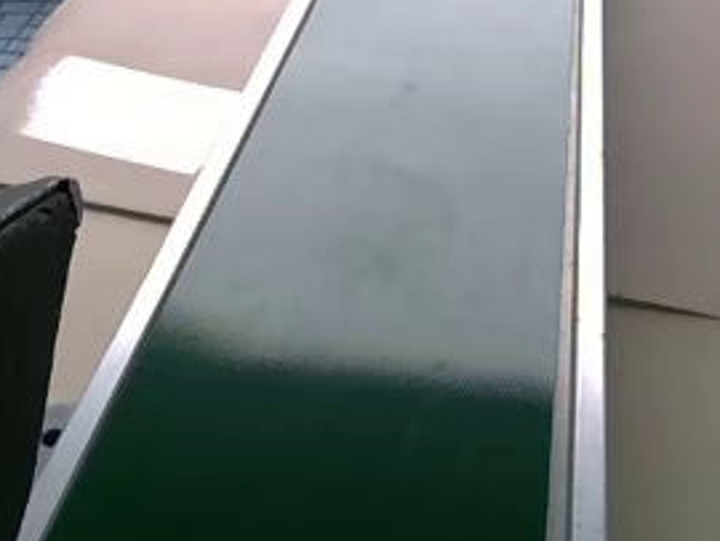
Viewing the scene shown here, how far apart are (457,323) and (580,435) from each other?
3.1 cm

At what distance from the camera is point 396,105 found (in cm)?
25.0

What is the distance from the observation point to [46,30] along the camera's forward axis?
1.334 ft

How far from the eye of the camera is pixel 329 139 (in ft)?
0.787

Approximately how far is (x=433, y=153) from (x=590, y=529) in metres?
0.099

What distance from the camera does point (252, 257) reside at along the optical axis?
0.689 ft

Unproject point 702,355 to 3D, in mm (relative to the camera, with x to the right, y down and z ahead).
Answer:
(81, 20, 254)

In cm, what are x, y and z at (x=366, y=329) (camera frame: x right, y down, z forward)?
(0.1, 1.0, 19.4)

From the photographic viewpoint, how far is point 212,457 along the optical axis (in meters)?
0.174

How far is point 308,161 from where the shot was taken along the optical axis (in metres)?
0.234

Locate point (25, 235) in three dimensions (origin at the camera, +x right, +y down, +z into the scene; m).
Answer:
(-0.029, -0.003, 0.090)

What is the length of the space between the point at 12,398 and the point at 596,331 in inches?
5.03

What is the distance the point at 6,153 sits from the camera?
34.2 centimetres

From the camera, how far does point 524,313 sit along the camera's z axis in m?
0.196

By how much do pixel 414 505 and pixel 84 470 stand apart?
5.3 centimetres

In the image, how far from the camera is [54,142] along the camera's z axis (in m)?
0.345

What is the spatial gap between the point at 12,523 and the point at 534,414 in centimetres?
10.9

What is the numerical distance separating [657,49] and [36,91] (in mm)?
222
